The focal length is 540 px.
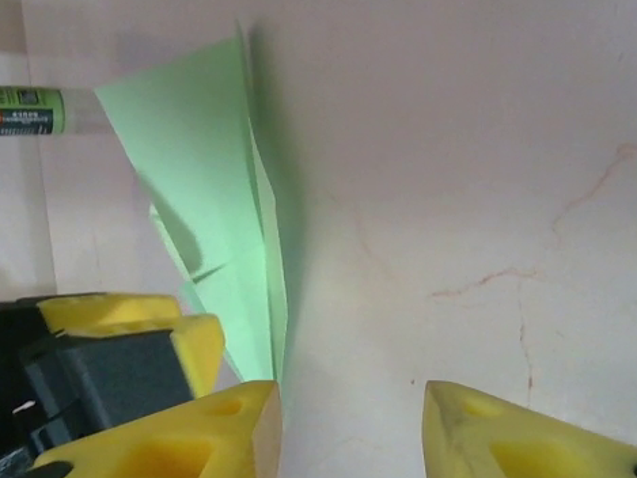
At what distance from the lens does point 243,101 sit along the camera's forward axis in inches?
10.37

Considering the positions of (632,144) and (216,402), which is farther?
(632,144)

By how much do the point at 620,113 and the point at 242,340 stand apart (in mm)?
218

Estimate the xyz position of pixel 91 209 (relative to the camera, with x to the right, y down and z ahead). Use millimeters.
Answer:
(-221, -29, 530)

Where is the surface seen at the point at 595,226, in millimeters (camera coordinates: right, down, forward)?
(76, -3, 142)

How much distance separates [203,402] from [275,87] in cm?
19.5

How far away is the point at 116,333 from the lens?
194 mm

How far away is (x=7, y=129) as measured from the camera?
53.6 cm

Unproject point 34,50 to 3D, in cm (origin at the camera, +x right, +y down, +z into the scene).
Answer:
(-33.4, -22.2, 63.2)

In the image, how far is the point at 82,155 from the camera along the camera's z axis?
531 millimetres

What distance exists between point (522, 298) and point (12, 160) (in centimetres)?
71.0

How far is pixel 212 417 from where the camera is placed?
7.8 cm

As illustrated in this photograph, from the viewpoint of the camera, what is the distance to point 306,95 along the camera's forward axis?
23.4 centimetres

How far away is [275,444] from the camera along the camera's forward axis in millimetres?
92

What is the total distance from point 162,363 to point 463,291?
0.110 meters

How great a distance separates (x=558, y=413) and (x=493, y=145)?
0.084 metres

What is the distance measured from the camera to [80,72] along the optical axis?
497 millimetres

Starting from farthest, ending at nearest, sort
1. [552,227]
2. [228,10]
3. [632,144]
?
1. [228,10]
2. [552,227]
3. [632,144]

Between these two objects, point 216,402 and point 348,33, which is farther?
point 348,33

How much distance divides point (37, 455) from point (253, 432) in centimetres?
13.6

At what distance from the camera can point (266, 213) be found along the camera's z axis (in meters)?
0.269

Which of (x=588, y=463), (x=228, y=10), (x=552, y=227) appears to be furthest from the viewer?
(x=228, y=10)

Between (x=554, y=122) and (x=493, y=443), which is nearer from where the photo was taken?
(x=493, y=443)
